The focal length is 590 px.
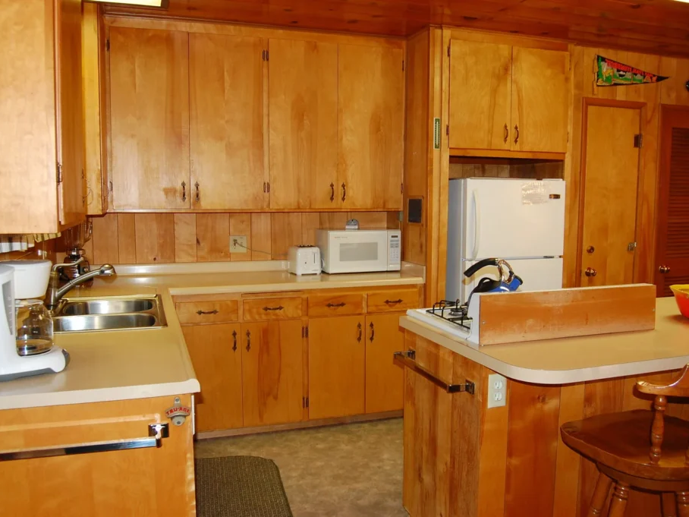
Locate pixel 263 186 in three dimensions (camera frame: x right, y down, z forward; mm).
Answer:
(-505, -450, 3676)

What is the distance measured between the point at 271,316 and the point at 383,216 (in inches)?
49.4

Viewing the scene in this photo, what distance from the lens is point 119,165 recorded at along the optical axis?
343 centimetres

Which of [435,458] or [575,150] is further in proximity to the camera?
[575,150]

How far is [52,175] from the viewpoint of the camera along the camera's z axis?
5.53ft

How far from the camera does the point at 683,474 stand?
1.72 metres

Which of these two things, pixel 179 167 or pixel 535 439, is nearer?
pixel 535 439

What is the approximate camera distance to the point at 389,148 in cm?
389

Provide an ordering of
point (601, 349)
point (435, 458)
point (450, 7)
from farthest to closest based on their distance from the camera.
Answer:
1. point (450, 7)
2. point (435, 458)
3. point (601, 349)

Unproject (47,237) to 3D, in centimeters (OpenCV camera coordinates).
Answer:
(-118, -8, 234)

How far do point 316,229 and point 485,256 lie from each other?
3.88 feet

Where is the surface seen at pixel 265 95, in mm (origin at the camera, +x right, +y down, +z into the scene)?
(-490, -1008, 3636)

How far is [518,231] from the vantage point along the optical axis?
370 cm

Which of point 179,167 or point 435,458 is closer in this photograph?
point 435,458

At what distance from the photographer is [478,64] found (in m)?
3.67

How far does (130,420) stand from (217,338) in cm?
169

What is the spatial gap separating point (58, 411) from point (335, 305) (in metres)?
2.06

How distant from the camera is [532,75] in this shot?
3.81m

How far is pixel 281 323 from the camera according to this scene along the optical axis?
11.4 ft

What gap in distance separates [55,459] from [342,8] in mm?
2664

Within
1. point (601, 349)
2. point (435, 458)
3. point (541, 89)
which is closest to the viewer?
point (601, 349)

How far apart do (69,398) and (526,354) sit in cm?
135

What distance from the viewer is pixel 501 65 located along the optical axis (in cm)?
373
